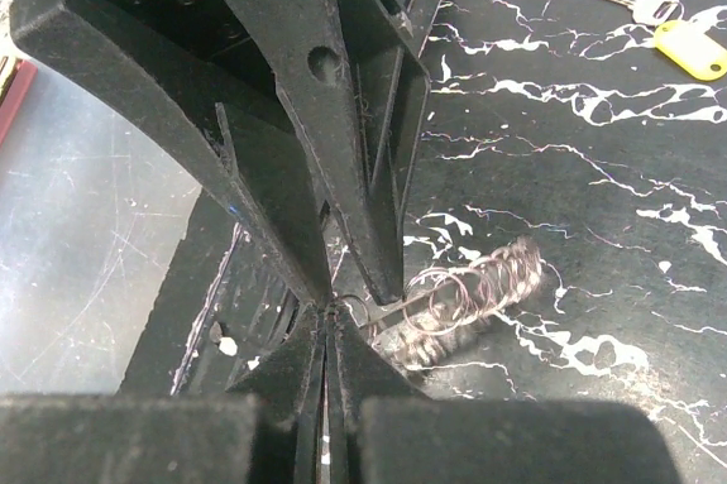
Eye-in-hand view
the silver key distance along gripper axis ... 0.25 metres
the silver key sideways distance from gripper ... right 0.21 metres
